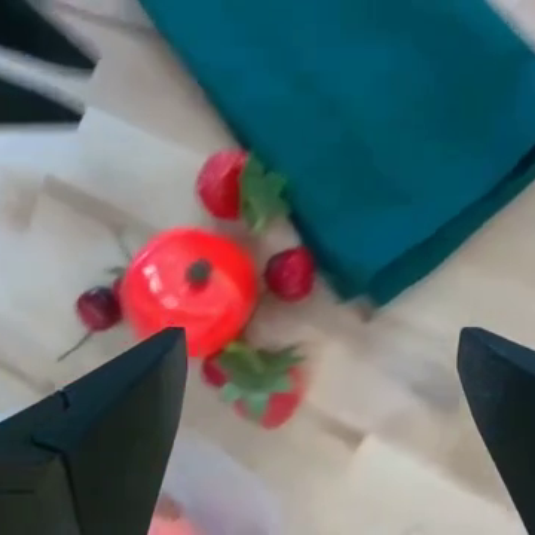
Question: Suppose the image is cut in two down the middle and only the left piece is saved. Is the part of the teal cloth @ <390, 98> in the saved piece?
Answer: No

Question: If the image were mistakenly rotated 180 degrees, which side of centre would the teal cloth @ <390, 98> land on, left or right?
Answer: Left

